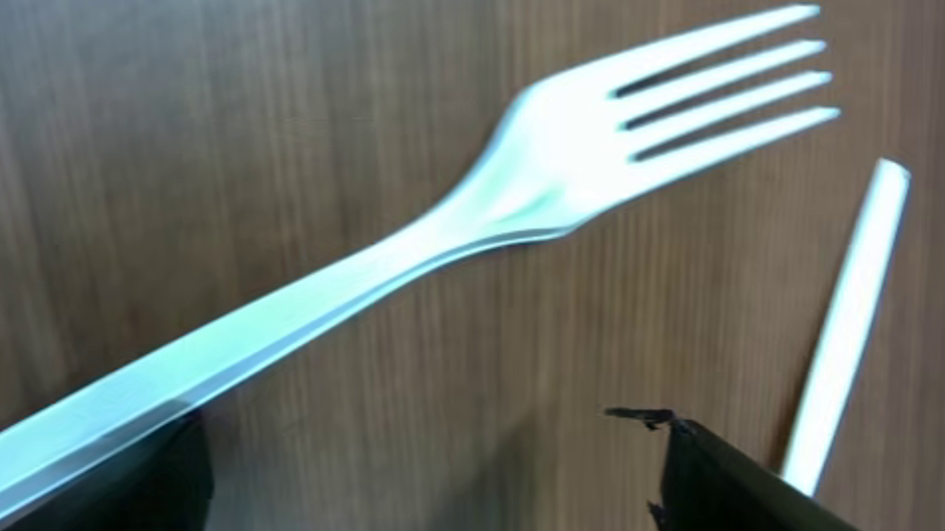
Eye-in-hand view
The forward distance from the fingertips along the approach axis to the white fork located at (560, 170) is 0.039 m.
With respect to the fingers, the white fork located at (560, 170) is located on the right.
